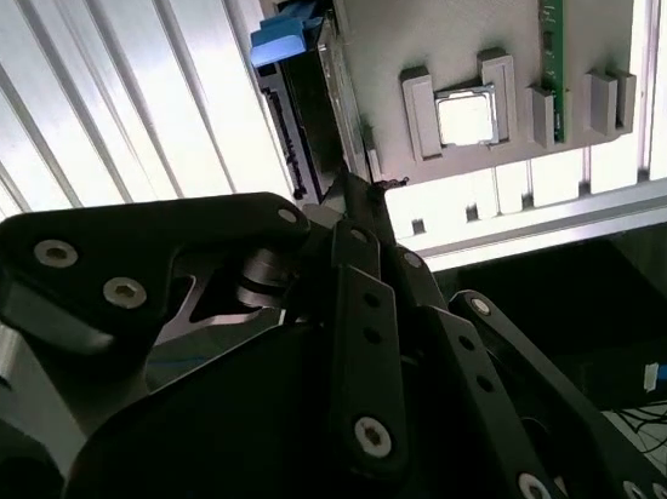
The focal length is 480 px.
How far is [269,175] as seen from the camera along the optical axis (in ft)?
1.097

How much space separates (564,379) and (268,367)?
6.7cm

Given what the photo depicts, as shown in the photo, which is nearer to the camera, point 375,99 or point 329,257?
point 329,257

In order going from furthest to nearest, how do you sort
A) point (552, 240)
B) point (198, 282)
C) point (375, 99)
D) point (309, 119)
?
point (552, 240) → point (375, 99) → point (309, 119) → point (198, 282)

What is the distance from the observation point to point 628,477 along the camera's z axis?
0.085 m

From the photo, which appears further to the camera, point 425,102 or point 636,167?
point 636,167

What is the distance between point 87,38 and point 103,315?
0.932ft

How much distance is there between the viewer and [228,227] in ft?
0.326

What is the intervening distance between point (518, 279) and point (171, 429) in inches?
53.65

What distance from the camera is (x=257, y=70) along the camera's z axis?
0.150 metres

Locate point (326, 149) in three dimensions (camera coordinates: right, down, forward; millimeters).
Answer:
(-2, -34, 164)

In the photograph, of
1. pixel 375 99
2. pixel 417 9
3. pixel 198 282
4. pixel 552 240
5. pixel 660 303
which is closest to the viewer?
pixel 198 282

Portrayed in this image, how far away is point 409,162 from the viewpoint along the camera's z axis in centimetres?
32.2

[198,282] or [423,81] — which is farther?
[423,81]

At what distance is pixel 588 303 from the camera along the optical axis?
113.5 centimetres

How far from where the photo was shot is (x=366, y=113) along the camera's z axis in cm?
30.4

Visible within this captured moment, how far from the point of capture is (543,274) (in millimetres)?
1293

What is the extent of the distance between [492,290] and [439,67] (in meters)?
1.141

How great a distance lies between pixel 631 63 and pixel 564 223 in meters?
0.114

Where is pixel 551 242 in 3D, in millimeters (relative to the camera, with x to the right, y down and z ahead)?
(163, -5, 363)

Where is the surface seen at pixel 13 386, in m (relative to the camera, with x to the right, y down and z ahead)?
(-0.052, 0.022, 0.076)

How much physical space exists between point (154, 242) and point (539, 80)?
0.280m

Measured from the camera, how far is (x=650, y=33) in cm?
28.5
